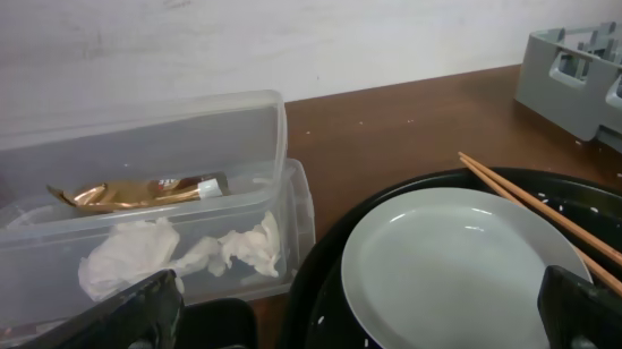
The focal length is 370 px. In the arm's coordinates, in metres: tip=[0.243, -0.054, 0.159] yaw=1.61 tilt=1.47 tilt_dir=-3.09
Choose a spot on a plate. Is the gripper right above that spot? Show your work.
Plate: at (449, 254)
Where the gripper would land: below the image
Error right in the image ≈ 0.069 m
Error up in the image ≈ 0.165 m
Image right, in the arm's axes = (cos(yaw), sin(yaw)) = (cos(1.61), sin(1.61)) = (-0.039, 0.999)
Image up, in the arm's axes = (-sin(yaw), cos(yaw)) = (-0.999, -0.039)
Move = error right · image right + error up · image up = 0.069 · (-0.039, 0.999) + 0.165 · (-0.999, -0.039) = (-0.168, 0.062) m
Goal = tip + move = (0.243, -0.054) + (-0.168, 0.062) = (0.075, 0.008) m
Length of the move = √((-0.168)² + 0.062²) = 0.179 m
Lined up (within 0.02 m)? 0.179 ≥ 0.02, so no
